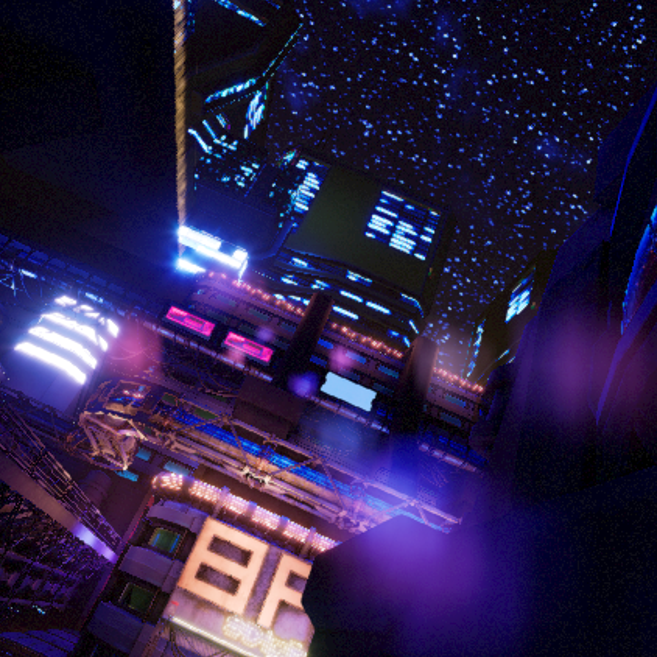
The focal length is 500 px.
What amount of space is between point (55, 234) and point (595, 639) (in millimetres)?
84037

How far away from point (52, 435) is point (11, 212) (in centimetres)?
5345

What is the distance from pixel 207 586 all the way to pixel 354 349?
50008 mm

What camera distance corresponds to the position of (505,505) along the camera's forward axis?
829 centimetres

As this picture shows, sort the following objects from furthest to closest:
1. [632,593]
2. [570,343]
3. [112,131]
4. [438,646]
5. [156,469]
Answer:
[112,131]
[156,469]
[570,343]
[438,646]
[632,593]

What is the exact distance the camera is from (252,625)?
22.3 meters

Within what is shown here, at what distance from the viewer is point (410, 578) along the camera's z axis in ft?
15.3

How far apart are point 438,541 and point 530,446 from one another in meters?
2.15

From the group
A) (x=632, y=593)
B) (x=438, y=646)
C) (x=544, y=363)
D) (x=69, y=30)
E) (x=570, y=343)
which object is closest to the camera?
(x=632, y=593)

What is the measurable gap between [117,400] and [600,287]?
75.6 ft

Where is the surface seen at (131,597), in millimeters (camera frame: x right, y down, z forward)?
(-10051, 13686, 23642)

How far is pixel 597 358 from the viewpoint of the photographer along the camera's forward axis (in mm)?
4861

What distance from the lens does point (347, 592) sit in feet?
17.9

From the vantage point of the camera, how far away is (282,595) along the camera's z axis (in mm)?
22700

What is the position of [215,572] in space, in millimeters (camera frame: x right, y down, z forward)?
(-5534, 11853, 23006)

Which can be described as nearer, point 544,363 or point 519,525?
point 519,525

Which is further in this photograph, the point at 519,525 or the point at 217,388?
the point at 217,388

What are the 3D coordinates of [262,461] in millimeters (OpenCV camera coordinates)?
(-3265, 6448, 23291)

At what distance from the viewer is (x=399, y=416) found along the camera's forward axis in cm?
5927

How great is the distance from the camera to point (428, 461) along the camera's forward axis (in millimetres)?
61282

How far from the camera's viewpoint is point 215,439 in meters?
23.3

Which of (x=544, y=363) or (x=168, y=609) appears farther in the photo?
(x=168, y=609)

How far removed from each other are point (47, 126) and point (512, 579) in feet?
257
